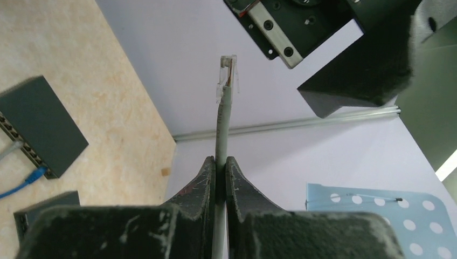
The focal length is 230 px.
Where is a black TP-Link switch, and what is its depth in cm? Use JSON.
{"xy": [37, 122], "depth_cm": 38.8}
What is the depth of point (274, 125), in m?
1.010
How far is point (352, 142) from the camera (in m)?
0.896
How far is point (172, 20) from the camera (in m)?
0.706
